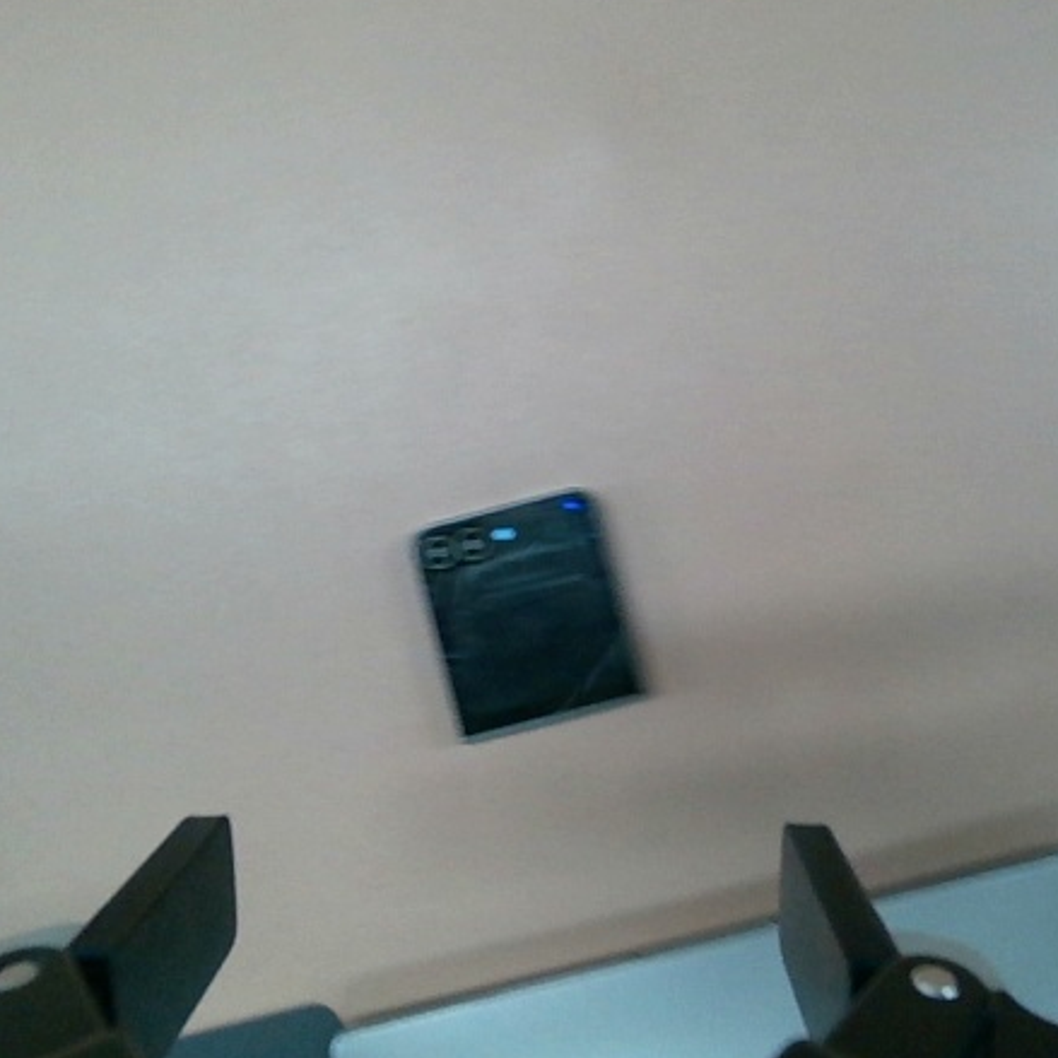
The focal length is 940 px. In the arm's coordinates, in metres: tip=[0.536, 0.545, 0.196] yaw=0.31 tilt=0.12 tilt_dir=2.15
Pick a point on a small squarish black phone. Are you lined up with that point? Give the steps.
Small squarish black phone: at (531, 610)
Spot straight below the gripper: (560, 661)
Error right in the image ≈ -0.011 m
Error up in the image ≈ 0.019 m
Image right, in the arm's axes = (cos(yaw), sin(yaw)) = (cos(0.31), sin(0.31)) = (0.952, 0.305)
Image up, in the arm's axes = (-sin(yaw), cos(yaw)) = (-0.305, 0.952)
Move = error right × image right + error up × image up = -0.011 × (0.952, 0.305) + 0.019 × (-0.305, 0.952) = (-0.016, 0.015) m
New position = tip + move = (0.536, 0.545) + (-0.016, 0.015) = (0.520, 0.560) m
Distance to move = √((-0.016)² + 0.015²) = 0.022 m
Lined up (within 0.02 m)? 0.022 ≥ 0.02, so no
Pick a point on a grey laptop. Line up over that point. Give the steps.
Grey laptop: at (767, 1008)
Spot straight below the gripper: (560, 661)
Error right in the image ≈ 0.078 m
Error up in the image ≈ -0.133 m
Image right, in the arm's axes = (cos(yaw), sin(yaw)) = (cos(0.31), sin(0.31)) = (0.952, 0.305)
Image up, in the arm's axes = (-sin(yaw), cos(yaw)) = (-0.305, 0.952)
Move = error right × image right + error up × image up = 0.078 × (0.952, 0.305) + (-0.133) × (-0.305, 0.952) = (0.115, -0.103) m
New position = tip + move = (0.536, 0.545) + (0.115, -0.103) = (0.651, 0.442) m
Distance to move = √(0.115² + (-0.103)²) = 0.154 m
Lined up before moving (within 0.02 m)? 0.154 ≥ 0.02, so no
